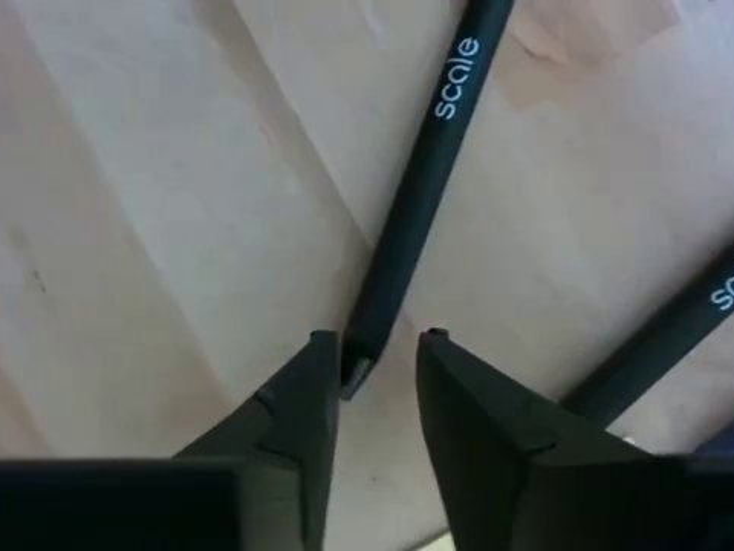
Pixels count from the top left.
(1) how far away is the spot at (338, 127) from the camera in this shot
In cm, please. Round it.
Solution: 11 cm
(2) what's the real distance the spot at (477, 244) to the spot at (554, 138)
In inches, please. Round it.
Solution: 1 in
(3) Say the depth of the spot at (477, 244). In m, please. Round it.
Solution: 0.11 m
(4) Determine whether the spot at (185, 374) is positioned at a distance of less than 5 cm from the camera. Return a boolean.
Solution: False
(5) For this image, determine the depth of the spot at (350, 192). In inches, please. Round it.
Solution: 4 in
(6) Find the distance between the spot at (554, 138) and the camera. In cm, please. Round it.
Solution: 11 cm
